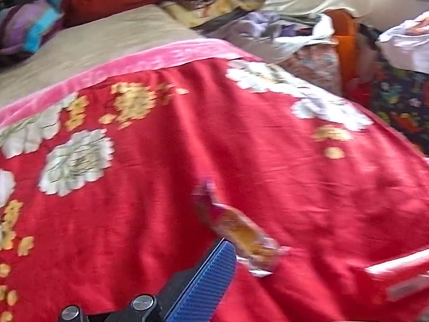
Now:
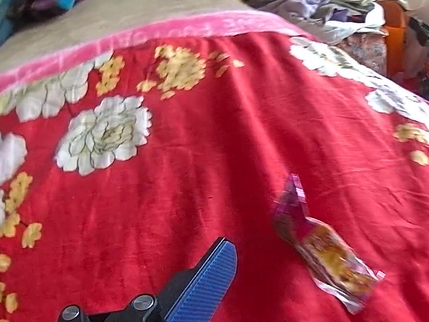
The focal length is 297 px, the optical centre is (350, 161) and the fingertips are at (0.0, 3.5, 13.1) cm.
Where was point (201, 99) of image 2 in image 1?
[152, 125]
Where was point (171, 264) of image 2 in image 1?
[130, 254]
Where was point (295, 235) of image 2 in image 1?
[210, 219]
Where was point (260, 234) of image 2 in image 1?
[192, 223]
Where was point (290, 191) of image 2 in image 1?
[202, 185]
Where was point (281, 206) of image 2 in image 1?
[197, 197]
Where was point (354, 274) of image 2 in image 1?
[263, 249]
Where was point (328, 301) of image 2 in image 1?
[242, 270]
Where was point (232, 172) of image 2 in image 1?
[174, 181]
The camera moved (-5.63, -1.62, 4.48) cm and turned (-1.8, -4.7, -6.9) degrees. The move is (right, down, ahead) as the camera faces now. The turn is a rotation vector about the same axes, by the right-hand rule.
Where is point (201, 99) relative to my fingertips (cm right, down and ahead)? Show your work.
Same point in image 1: (152, 125)
Lens distortion: too large to triangulate
Depth ≈ 27.5 cm
Right of the camera ≈ -15.3 cm
Down from the camera ≈ -6.4 cm
From the fingertips = (right, down, depth) - fingertips = (-15.3, -6.4, 27.5) - (0.0, 3.5, 13.1) = (-15.3, -9.9, 14.4) cm
Would closing now pinch that exact spot? no
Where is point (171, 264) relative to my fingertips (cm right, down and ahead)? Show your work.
Same point in image 1: (130, 254)
Lens distortion: significant, but it mostly cancels in the depth
With the camera's turn undone = (130, 254) rotated by (1.8, 4.7, 6.9) degrees = (159, 215)
Shift in y = 215 - 264 = -49 px
Pixels from centre = 215 - 161 = 54 px
Depth = (focal length × move down - pixels from centre × move ahead) / shift = (297 × (-1.62) - 54 × 4.48) / (-49) = (-481.14 - 241.92) / (-49) = -723.06 / (-49) = 14.8 cm
Right of the camera ≈ -10.8 cm
Down from the camera ≈ 6.3 cm
From the fingertips = (right, down, depth) - fingertips = (-10.8, 6.3, 14.8) - (0.0, 3.5, 13.1) = (-10.8, 2.8, 1.7) cm
Would closing now pinch that exact spot? no
